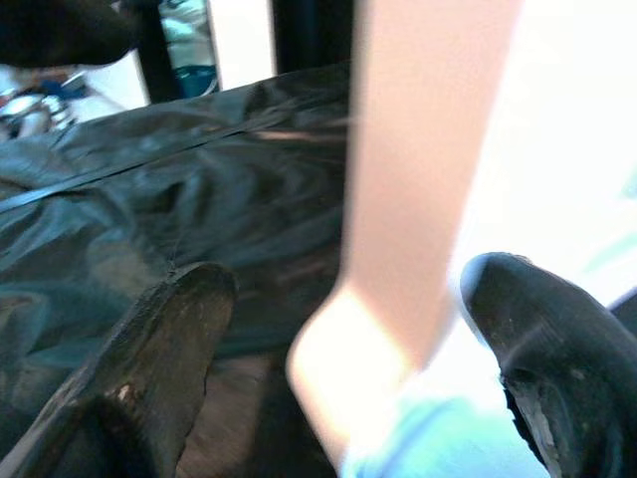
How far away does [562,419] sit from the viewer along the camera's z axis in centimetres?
6.5

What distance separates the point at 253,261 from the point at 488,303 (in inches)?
5.39

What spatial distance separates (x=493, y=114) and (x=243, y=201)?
19.1cm

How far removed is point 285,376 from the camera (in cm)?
15.0

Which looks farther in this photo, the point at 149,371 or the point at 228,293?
the point at 228,293

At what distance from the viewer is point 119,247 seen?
0.712ft

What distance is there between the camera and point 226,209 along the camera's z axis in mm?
247

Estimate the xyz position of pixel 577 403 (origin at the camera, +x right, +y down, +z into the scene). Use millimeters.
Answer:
(40, 26, 62)

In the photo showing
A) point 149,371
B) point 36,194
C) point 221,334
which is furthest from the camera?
point 36,194

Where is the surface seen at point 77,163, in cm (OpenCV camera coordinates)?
(-18.0, -5.2, 29.8)

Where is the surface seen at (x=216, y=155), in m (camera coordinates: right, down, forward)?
(-0.080, -0.060, 0.312)

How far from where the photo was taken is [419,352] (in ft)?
0.37

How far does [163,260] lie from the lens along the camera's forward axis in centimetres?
20.8

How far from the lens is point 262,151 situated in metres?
0.32

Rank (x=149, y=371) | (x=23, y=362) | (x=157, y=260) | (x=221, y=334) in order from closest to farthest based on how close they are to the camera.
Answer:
1. (x=149, y=371)
2. (x=221, y=334)
3. (x=23, y=362)
4. (x=157, y=260)

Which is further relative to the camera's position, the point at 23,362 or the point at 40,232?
the point at 40,232

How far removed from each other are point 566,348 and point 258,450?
100mm

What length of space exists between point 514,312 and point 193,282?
65mm

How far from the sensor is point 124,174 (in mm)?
285

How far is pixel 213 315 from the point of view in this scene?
3.47 inches

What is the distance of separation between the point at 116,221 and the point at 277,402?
157 millimetres

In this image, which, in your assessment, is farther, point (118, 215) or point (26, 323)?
point (118, 215)

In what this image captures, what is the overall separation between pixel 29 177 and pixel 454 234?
0.991 ft
